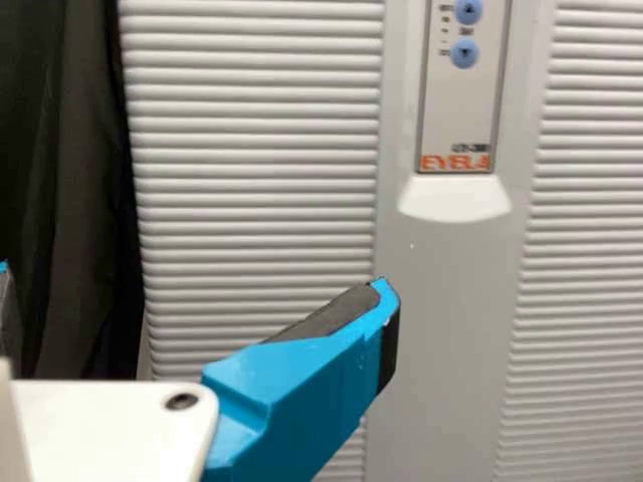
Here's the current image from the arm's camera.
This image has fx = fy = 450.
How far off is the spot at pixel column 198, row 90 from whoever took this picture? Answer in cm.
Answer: 22.0
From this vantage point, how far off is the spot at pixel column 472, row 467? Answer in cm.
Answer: 27.9
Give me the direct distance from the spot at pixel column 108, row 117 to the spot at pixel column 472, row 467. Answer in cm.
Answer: 82.9
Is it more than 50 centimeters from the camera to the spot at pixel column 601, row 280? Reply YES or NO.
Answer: NO
